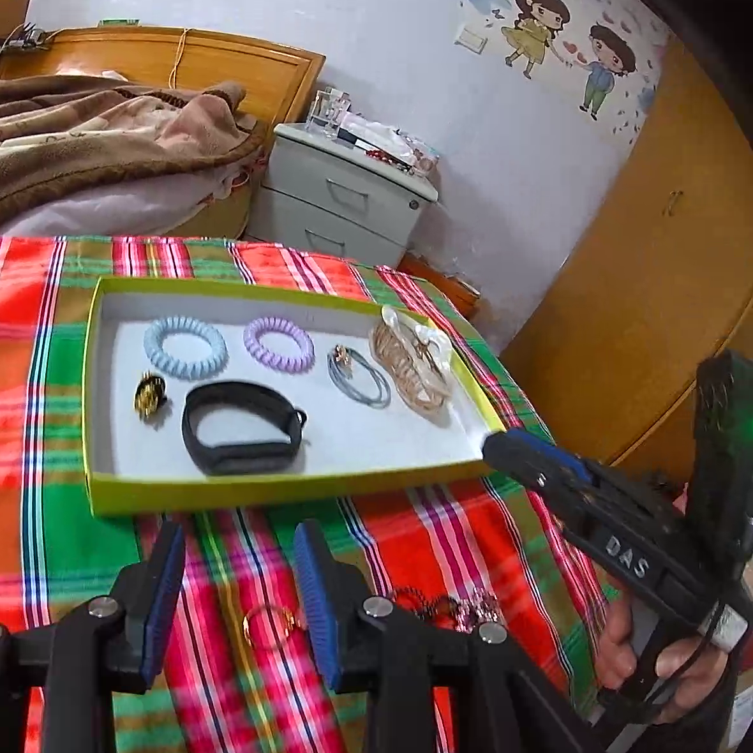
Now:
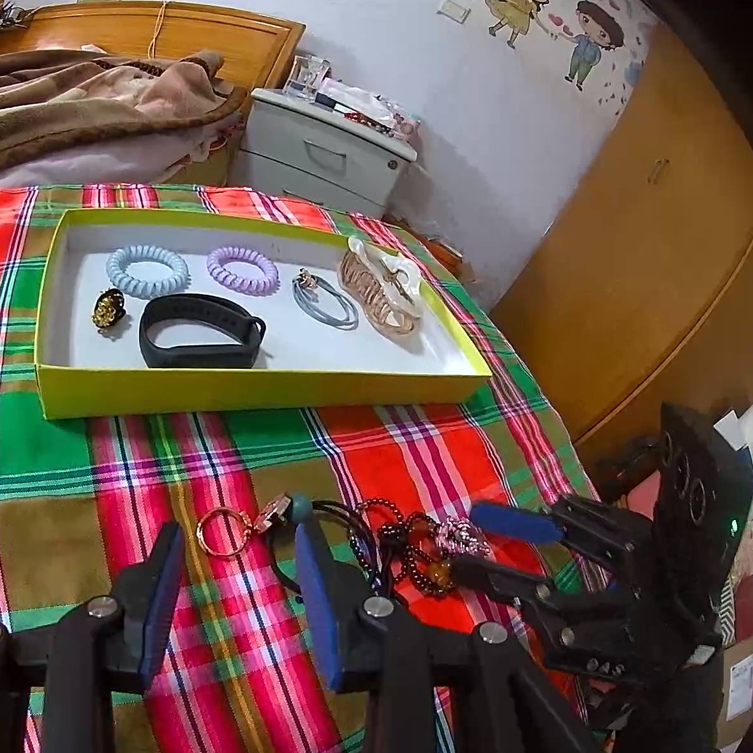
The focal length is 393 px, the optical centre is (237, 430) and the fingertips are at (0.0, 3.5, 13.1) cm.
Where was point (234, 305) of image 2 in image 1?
[275, 393]
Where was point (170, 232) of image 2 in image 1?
[206, 302]
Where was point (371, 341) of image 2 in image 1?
[402, 419]
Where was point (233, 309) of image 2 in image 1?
[275, 398]
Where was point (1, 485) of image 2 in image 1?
[54, 585]
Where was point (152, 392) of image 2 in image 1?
[198, 491]
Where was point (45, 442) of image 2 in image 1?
[95, 541]
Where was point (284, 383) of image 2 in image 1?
[326, 484]
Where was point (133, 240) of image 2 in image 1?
[168, 309]
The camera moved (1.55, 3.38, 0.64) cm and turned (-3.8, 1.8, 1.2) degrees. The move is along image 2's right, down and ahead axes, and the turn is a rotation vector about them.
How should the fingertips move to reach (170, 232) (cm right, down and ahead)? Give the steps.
Match in image 1: (206, 302)
Lens distortion: too large to triangulate
Estimated depth ≈ 24.6 cm
Right of the camera ≈ -4.7 cm
Down from the camera ≈ -13.8 cm
Offset = (right, down, depth) - fingertips = (-4.7, -13.8, 24.6) - (0.0, 3.5, 13.1) = (-4.7, -17.3, 11.5) cm
Would the fingertips close on that exact spot? no
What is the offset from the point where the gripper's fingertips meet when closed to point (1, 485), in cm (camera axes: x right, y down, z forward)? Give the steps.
Match in image 1: (54, 585)
Lens distortion: too large to triangulate
Estimated depth ≈ 13.7 cm
Right of the camera ≈ -9.5 cm
Down from the camera ≈ 2.2 cm
Offset = (right, down, depth) - fingertips = (-9.5, 2.2, 13.7) - (0.0, 3.5, 13.1) = (-9.5, -1.3, 0.6) cm
Would the fingertips close on that exact spot? no
